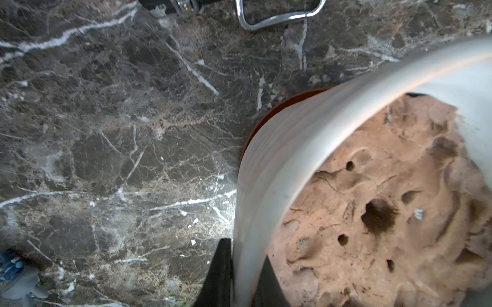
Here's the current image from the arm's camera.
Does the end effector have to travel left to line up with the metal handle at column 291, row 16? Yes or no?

no

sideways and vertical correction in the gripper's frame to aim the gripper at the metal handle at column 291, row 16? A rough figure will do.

Shift 0.06 m to the right and 0.13 m up.

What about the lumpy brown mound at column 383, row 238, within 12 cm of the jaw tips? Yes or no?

yes

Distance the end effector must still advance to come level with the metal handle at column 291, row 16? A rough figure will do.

0.18 m from the fingertips.

